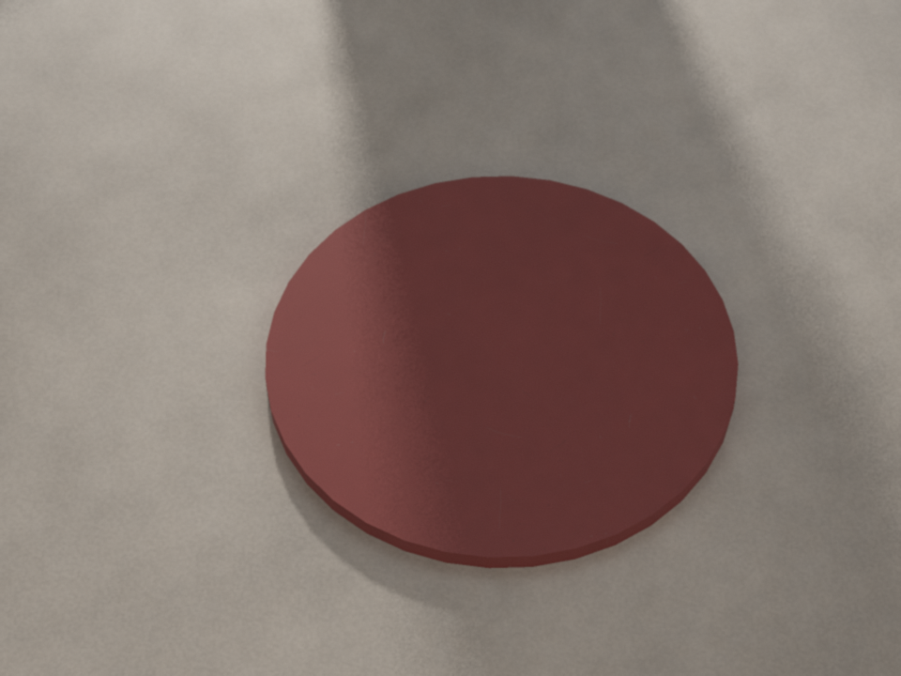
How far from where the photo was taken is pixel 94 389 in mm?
440

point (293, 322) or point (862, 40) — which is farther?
point (862, 40)

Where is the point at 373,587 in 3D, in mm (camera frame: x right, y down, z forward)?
(-15, 47, 412)

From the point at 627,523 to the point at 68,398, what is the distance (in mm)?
115

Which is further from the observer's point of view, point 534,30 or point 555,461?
point 534,30

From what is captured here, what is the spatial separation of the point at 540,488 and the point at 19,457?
0.10m

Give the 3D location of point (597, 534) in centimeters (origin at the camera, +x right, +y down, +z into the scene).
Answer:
(2.8, 3.7, 41.4)

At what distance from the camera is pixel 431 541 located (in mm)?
413

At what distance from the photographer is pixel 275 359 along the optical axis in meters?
0.44

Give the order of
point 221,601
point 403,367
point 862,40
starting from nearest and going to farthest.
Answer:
point 221,601 < point 403,367 < point 862,40

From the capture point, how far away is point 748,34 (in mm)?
498

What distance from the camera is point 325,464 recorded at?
42.4 cm

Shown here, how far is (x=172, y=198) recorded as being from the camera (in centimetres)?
47.0

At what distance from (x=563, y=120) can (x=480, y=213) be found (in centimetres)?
3.6

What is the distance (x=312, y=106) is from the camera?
48.6cm

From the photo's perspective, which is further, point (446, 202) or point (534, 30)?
point (534, 30)

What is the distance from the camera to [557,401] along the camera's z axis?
432 millimetres

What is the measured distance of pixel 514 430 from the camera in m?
0.43

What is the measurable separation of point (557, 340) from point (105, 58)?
13.1 centimetres

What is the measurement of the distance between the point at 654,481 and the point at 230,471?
8.3cm

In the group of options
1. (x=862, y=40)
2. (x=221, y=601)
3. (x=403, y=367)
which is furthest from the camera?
(x=862, y=40)

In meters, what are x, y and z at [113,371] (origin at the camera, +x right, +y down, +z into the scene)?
(-0.069, 0.007, 0.443)

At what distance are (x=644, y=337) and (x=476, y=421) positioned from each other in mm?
40
